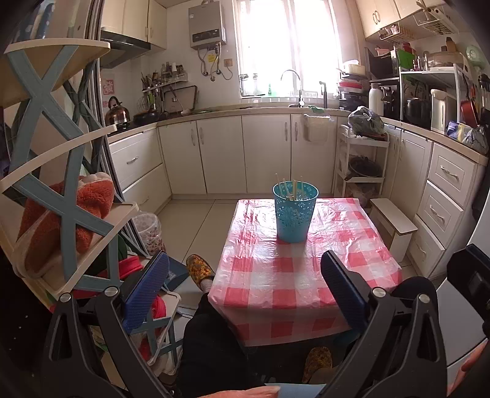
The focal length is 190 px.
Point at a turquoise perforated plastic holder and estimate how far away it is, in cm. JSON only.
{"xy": [294, 214], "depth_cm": 50.3}
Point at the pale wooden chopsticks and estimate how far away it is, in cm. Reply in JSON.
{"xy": [293, 189], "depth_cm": 57.8}
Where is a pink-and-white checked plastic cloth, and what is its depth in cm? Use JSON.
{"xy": [275, 284], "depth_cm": 42.7}
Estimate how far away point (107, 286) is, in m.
0.234
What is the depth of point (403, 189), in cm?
91.5
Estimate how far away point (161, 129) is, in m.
1.455
